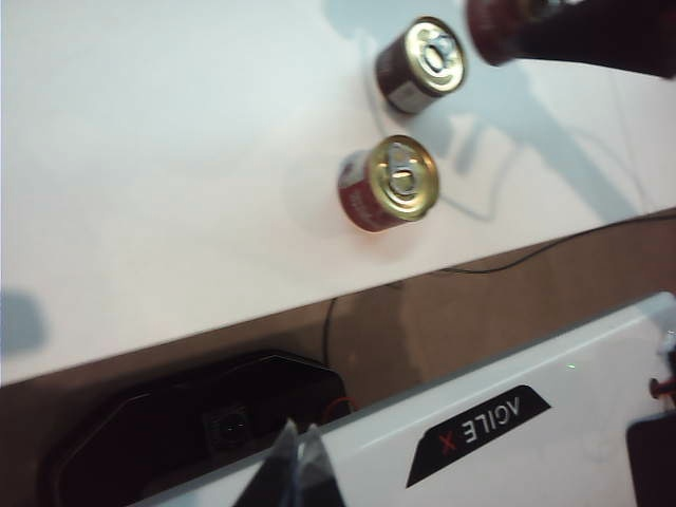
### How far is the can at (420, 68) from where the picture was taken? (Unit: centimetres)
The depth is 31.0 cm.

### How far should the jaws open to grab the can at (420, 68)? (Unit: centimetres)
Close to 6.3 cm.

